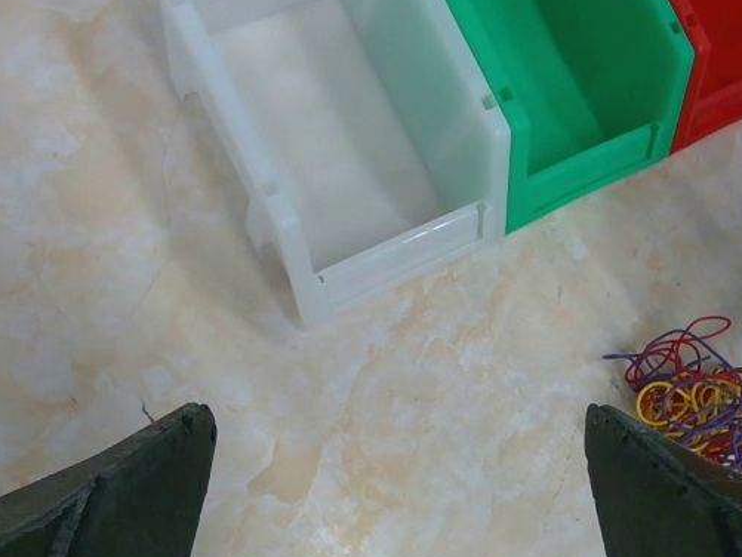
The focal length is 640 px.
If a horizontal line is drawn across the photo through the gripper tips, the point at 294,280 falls above it.
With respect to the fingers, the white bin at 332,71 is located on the left.
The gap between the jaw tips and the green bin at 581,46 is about 33 cm.
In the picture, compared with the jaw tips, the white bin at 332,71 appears higher.
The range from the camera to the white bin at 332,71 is 36 cm.
